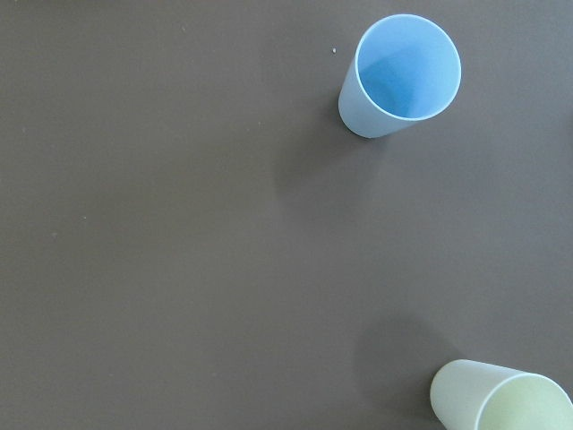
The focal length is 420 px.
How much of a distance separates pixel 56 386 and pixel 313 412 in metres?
0.198

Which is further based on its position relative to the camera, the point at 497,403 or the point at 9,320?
the point at 497,403

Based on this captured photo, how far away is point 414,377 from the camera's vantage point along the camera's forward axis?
35.0 cm

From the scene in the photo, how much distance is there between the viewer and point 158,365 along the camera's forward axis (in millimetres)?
322

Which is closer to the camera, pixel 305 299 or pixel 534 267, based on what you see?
pixel 305 299

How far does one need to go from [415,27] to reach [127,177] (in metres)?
0.246

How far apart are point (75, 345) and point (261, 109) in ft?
0.775

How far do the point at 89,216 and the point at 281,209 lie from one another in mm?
151

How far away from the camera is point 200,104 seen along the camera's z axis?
0.345m

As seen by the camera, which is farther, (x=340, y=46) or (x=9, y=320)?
(x=340, y=46)

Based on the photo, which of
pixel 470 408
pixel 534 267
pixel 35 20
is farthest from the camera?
pixel 534 267

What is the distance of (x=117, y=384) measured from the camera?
316mm

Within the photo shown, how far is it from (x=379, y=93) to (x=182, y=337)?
0.264m

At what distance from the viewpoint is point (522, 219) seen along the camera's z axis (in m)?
0.378

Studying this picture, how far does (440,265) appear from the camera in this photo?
14.26 inches

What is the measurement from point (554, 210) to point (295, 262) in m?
0.247

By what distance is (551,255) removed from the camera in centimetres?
37.9

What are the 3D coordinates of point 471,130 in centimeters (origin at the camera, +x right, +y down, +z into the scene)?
(16.8, -7.9, 37.8)

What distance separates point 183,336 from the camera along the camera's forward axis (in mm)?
326

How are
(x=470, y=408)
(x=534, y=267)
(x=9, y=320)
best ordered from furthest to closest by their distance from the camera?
(x=534, y=267)
(x=9, y=320)
(x=470, y=408)

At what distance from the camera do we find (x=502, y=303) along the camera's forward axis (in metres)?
0.367

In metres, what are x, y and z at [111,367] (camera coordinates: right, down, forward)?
(-0.134, 0.114, 0.317)

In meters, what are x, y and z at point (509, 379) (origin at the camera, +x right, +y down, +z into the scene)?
(0.149, 0.108, 0.277)
